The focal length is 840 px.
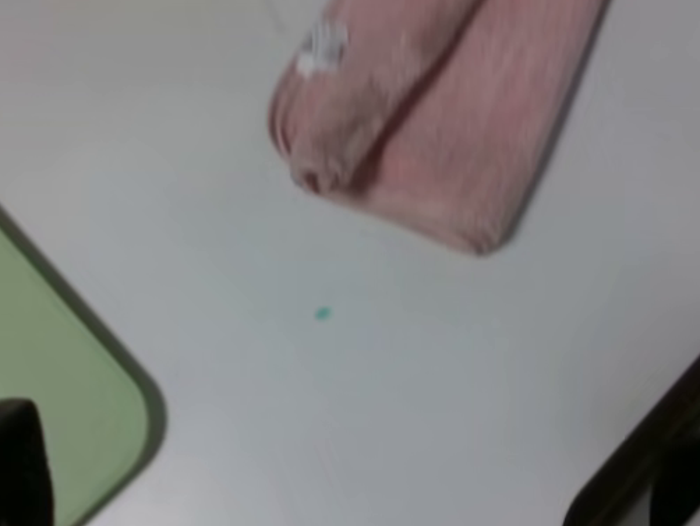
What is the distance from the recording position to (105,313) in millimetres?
485

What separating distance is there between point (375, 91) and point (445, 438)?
0.189 metres

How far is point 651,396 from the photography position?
45.4 centimetres

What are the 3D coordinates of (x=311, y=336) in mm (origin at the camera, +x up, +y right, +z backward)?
(-41, -21, -473)

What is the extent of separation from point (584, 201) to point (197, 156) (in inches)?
8.89

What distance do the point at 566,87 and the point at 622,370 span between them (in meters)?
0.159

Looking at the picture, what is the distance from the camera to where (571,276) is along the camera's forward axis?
0.469m

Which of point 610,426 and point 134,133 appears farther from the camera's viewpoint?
point 134,133

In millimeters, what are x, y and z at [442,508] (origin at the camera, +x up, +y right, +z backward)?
(-129, 49, -449)

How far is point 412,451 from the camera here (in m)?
0.456

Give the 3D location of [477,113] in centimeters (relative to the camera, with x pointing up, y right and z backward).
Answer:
(8.3, 7.1, -46.9)

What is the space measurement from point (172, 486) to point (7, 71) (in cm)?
26.7

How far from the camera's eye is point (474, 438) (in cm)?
45.5

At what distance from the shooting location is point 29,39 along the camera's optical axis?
522mm

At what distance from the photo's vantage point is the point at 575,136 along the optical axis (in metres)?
0.485

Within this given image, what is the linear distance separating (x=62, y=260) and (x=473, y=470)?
0.854ft

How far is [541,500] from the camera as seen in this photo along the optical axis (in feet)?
1.465

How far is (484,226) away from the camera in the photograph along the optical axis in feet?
1.460

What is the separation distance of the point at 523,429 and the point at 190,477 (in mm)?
181
